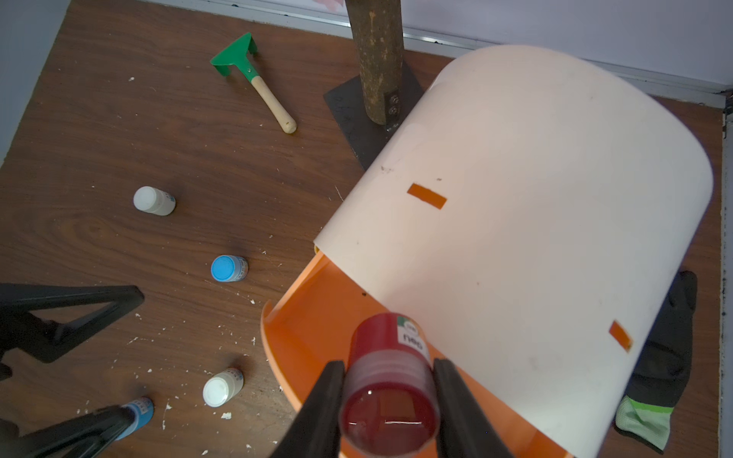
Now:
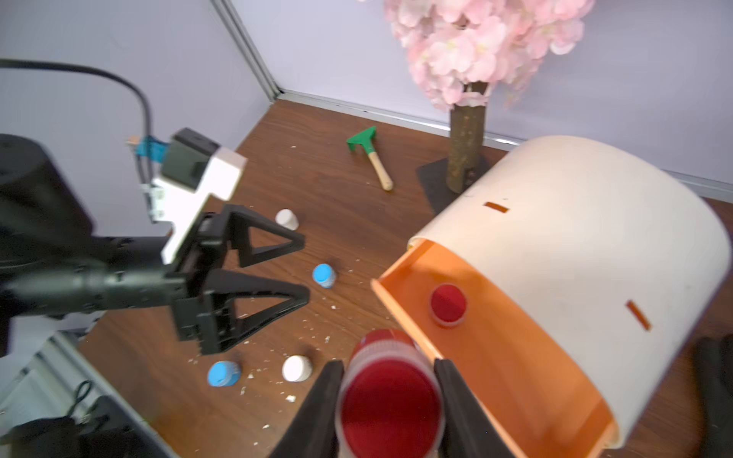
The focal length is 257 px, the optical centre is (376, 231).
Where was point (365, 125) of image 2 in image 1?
[237, 30]
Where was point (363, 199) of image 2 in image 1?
[259, 150]
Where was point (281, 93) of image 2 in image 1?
out of view
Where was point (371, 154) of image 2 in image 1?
[254, 80]
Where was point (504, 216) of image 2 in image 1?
[439, 214]
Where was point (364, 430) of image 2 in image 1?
moved
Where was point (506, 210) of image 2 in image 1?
[442, 201]
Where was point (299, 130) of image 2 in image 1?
[134, 48]
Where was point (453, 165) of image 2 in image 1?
[369, 90]
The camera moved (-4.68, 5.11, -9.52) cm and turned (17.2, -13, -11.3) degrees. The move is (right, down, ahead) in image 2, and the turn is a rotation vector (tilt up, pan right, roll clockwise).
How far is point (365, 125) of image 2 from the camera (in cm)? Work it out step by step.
Same point in image 1: (237, 30)
Lens distortion: small, but non-square pixels can throw off triangulation
Estimated depth ~ 68.7 cm
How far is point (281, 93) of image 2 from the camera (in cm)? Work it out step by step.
Same point in image 1: out of view, so can't triangulate
Estimated depth ~ 80.8 cm
